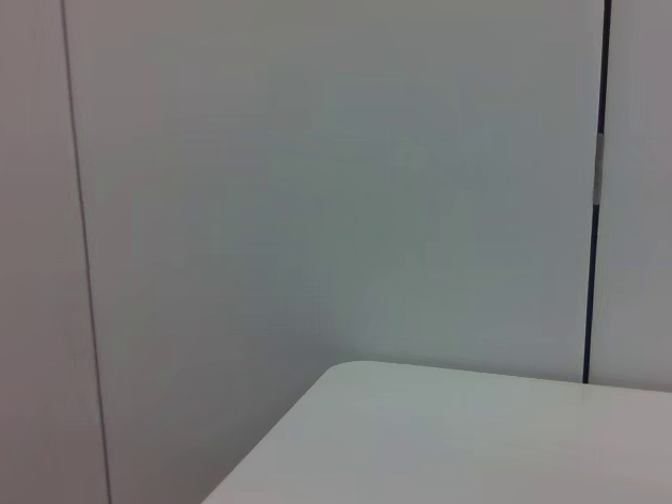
By my estimate, pixel (x=298, y=266) is 50cm from the camera.
From the viewpoint of this photo, pixel (x=537, y=288) is 45cm away.
The actual distance between pixel (x=576, y=441) and pixel (x=668, y=242) is close to 14cm.
Between pixel (x=394, y=222) and pixel (x=666, y=56), the distance is 20cm.
Looking through the camera, pixel (x=138, y=394) is about 58cm away.
